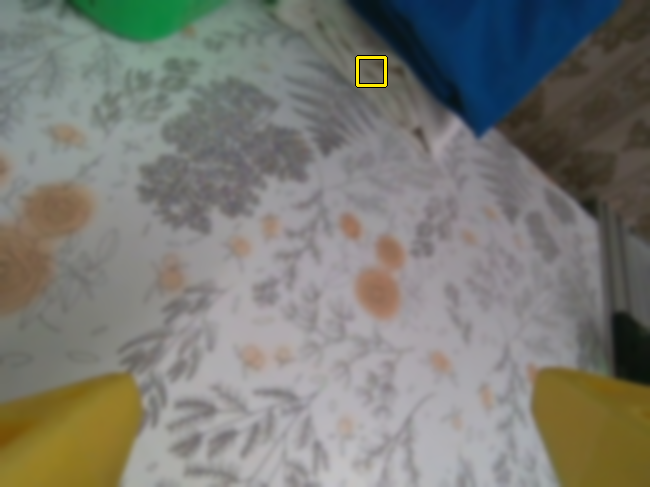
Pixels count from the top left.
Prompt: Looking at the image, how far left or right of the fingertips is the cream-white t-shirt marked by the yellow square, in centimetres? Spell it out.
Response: right: four centimetres

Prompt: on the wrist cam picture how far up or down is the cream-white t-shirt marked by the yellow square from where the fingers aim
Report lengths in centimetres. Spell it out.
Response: up: six centimetres

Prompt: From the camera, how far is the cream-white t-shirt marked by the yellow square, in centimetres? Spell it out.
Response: thirty-eight centimetres

